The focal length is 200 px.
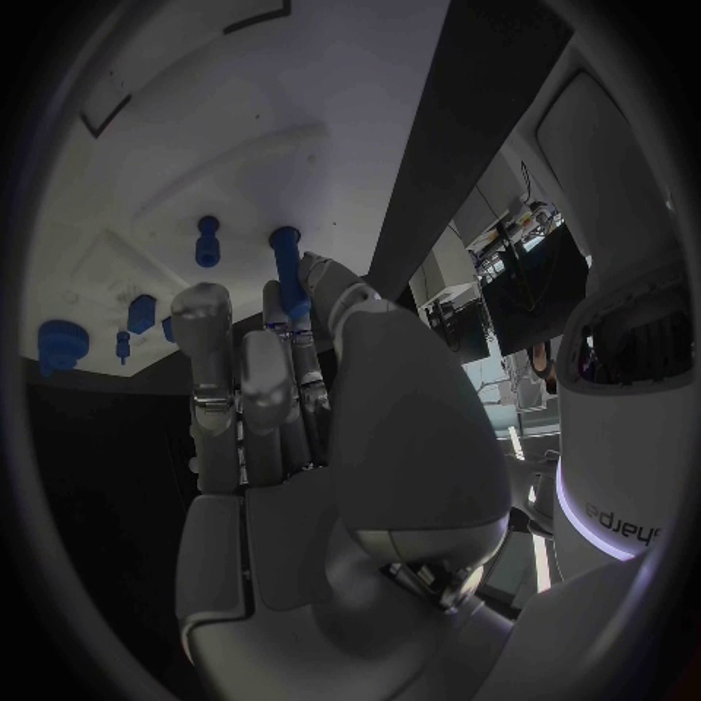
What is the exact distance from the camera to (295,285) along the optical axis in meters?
0.120

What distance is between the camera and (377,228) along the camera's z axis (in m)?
0.160

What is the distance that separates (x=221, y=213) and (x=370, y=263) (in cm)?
16.4

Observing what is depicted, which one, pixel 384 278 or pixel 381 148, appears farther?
pixel 384 278

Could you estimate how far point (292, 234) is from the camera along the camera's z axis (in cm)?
11.4

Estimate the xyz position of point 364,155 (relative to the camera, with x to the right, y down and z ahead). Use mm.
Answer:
(11, -88, 90)

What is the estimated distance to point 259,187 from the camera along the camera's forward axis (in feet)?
0.267

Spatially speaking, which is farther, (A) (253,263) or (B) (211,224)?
(A) (253,263)

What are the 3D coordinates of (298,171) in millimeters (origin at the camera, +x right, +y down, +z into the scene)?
(-24, -73, 84)

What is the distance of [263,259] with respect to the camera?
13.3cm

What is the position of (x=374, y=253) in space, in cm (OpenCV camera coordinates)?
(3.1, -8.3, 20.1)

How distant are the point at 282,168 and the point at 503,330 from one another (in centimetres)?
119.3

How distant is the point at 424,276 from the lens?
147.4 centimetres

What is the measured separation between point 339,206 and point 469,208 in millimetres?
1064

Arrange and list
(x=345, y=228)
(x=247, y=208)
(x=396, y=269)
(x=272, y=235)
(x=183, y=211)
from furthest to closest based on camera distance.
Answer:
1. (x=396, y=269)
2. (x=345, y=228)
3. (x=272, y=235)
4. (x=247, y=208)
5. (x=183, y=211)

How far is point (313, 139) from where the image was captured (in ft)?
0.233

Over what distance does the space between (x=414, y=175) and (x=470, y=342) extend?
5.320ft

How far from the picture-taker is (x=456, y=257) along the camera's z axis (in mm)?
1401

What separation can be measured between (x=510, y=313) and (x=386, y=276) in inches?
38.84

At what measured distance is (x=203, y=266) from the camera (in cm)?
8.2

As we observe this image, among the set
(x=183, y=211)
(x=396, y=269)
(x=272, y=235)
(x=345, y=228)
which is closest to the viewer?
(x=183, y=211)

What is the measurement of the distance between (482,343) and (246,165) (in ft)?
5.474

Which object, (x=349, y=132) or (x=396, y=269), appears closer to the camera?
(x=349, y=132)
